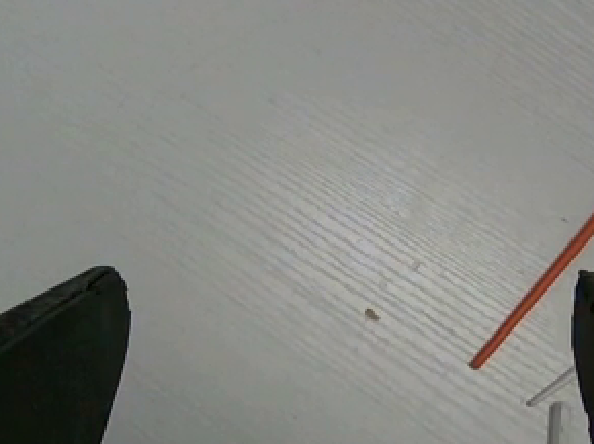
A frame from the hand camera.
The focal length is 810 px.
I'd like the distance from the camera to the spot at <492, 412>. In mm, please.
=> 349 millimeters
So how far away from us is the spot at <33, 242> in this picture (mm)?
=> 352 millimeters
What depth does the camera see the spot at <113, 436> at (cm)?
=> 34.0 centimeters
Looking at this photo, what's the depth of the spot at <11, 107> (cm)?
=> 36.3 centimeters
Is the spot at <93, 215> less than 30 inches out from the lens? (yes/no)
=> yes
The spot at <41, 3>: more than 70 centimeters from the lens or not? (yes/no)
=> no
